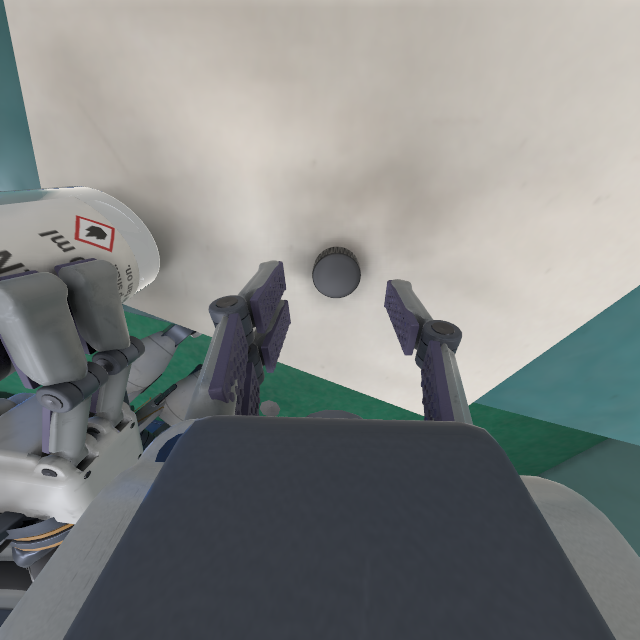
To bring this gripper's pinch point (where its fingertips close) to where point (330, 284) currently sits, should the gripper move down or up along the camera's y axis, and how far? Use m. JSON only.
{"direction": "up", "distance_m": 0.019}

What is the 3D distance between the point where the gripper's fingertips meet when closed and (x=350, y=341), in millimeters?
95

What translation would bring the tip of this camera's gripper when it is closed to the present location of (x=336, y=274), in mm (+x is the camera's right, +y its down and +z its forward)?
(3, -25, 35)

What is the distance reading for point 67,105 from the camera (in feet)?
0.444

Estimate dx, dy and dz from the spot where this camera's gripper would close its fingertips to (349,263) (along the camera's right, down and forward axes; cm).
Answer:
(1.2, -3.2, 3.0)

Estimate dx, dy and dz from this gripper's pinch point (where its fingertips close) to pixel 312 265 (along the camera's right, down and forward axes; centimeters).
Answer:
(-1.5, -3.5, 4.9)

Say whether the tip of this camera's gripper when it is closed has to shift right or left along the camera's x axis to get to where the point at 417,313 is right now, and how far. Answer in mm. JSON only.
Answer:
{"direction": "right", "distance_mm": 36}

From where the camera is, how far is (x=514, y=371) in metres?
0.230

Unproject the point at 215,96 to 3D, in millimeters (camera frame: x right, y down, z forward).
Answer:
(-59, -126, 129)

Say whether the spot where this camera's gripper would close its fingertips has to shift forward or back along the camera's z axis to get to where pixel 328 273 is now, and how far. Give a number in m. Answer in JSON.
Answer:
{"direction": "forward", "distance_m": 0.035}

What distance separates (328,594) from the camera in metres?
0.013

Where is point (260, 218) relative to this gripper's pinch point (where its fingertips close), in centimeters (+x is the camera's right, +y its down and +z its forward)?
(-5.1, -6.5, 3.2)

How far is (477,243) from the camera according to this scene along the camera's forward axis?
0.164m

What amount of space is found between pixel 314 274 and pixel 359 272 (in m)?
0.033

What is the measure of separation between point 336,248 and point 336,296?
35 mm

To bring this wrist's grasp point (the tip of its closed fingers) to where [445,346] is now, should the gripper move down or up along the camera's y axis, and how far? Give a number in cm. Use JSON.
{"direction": "down", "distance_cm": 1.8}

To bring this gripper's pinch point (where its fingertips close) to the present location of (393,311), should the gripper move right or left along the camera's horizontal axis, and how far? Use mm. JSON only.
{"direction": "right", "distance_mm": 31}

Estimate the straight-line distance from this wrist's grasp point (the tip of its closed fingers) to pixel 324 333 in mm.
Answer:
88

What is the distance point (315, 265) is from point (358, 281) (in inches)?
1.32

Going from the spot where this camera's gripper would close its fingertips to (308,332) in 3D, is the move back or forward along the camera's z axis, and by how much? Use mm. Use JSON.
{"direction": "forward", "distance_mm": 86}
